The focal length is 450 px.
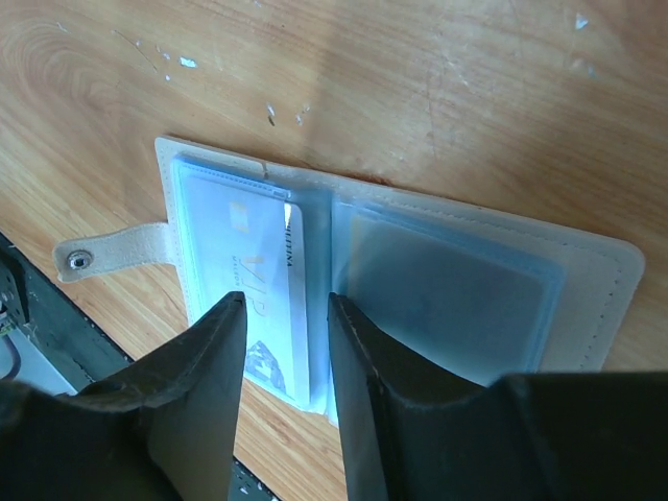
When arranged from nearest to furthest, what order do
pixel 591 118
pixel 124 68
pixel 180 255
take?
pixel 591 118 < pixel 124 68 < pixel 180 255

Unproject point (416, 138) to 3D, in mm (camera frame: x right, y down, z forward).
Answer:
(21, -29, 116)

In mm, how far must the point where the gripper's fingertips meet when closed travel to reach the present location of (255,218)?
29

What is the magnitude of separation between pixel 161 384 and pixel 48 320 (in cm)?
35.0

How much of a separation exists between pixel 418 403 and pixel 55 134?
9.39 inches

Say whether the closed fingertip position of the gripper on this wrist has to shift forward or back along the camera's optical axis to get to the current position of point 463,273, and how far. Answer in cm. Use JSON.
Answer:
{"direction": "back", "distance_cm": 2.7}

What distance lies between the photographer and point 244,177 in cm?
14.6

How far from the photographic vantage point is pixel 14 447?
3.0 cm

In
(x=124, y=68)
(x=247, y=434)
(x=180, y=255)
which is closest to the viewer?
(x=124, y=68)

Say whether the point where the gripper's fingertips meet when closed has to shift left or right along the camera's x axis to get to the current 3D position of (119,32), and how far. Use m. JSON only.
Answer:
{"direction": "left", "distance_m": 0.060}

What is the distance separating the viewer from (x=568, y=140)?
9.9cm

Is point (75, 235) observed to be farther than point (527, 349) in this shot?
Yes

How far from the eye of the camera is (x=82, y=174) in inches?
8.71

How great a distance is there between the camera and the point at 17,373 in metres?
0.497

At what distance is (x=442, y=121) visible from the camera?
0.111 meters

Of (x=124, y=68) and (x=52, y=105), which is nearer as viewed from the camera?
(x=124, y=68)

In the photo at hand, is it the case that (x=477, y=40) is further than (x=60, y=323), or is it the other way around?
(x=60, y=323)

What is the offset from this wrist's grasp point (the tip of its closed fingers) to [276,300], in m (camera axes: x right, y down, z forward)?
(-0.001, 0.001, 0.012)

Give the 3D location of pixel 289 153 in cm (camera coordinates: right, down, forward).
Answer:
(-1.4, -3.0, 14.1)

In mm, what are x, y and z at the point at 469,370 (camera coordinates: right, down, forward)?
(38, 34, 132)

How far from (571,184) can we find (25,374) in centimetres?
57.2

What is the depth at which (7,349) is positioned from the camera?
0.474 m

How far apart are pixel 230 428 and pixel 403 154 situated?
83 mm

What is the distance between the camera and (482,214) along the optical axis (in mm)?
114

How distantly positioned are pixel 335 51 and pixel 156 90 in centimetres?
8.1

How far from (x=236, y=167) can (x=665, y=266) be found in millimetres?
119

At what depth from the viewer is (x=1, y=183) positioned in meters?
0.293
